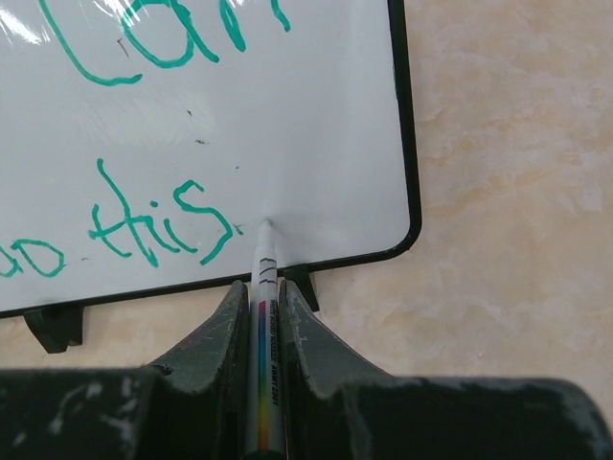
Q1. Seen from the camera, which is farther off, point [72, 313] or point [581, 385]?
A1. point [72, 313]

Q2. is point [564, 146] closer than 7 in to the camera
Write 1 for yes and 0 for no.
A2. 0

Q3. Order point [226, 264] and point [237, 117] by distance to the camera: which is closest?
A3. point [237, 117]

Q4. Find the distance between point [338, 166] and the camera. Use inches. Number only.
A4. 7

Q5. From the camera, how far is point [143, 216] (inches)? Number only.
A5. 8

